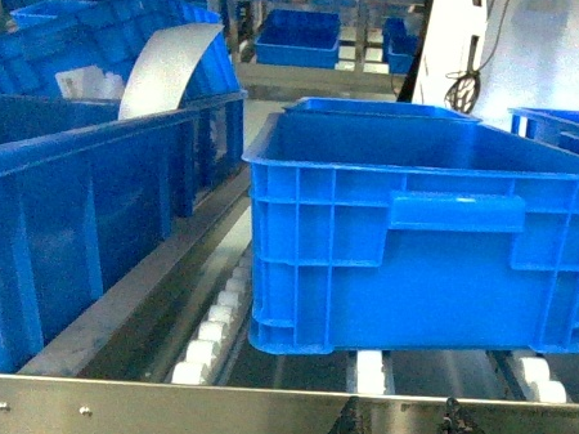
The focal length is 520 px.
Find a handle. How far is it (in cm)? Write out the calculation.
Pixel: (414, 210)
Opposite edges: (390, 210), (524, 215)
Apparent span = √((524 − 390)² + (215 − 210)²) = 134 px
Actual span ≈ 10.1 cm
Distance from the camera = focal length × actual span / apparent span = 520 × 10.1 / 134 = 39.2 cm
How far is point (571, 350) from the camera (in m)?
0.47
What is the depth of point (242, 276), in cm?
65.1
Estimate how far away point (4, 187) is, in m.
0.34
